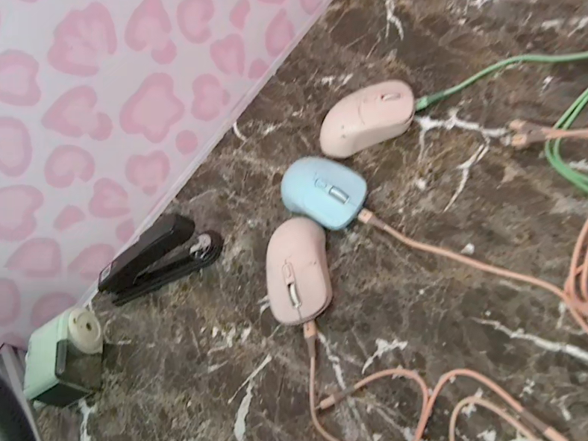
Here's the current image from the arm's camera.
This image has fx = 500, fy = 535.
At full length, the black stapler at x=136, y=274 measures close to 0.131m.
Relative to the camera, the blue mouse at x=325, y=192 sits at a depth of 0.491m.
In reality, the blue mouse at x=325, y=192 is 0.057m wide.
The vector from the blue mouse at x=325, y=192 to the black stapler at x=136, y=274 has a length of 0.241m.
